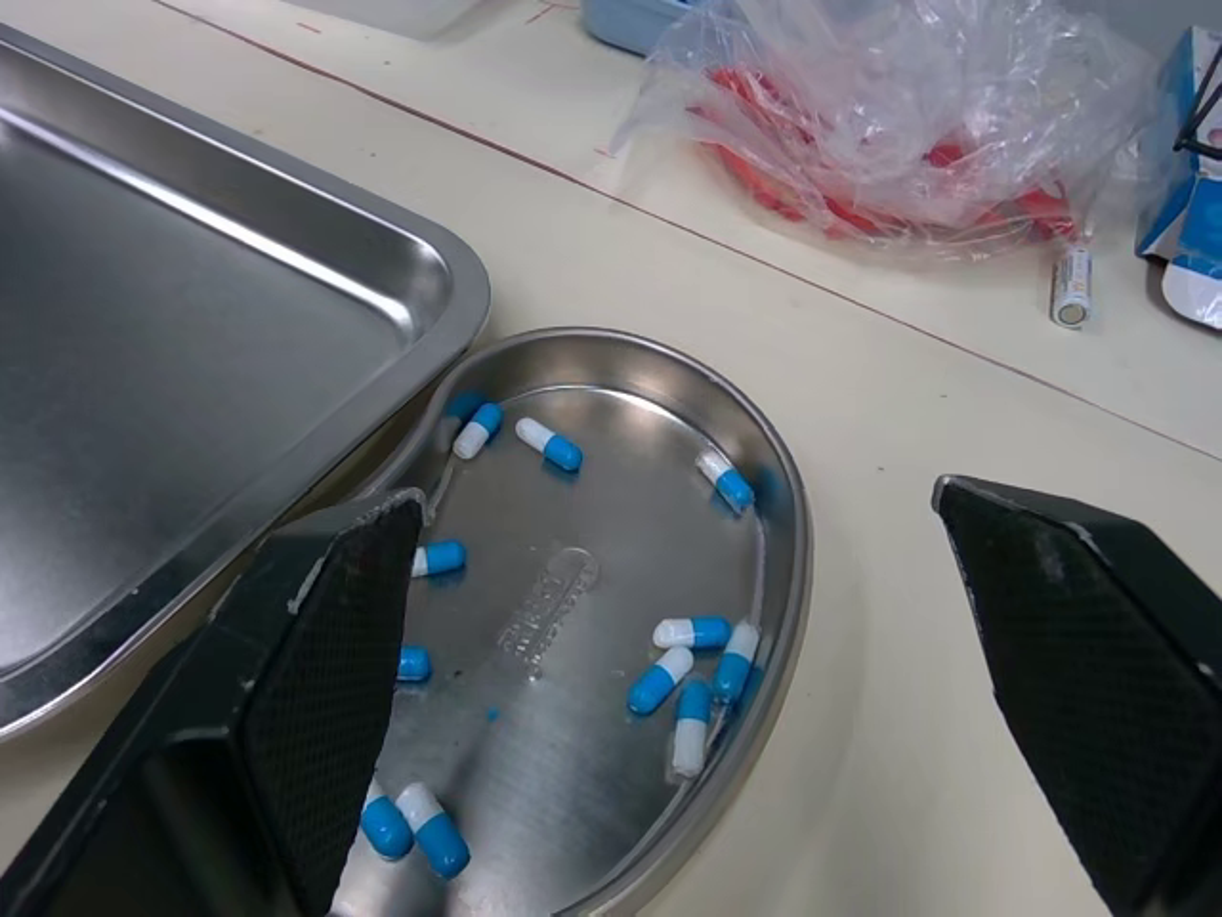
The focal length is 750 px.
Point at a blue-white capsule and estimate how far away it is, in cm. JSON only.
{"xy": [659, 679], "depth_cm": 17.9}
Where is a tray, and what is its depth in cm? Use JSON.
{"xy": [527, 746], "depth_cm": 16.7}
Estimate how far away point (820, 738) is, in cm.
17.8
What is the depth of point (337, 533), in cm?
7.6
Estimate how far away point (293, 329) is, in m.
0.247
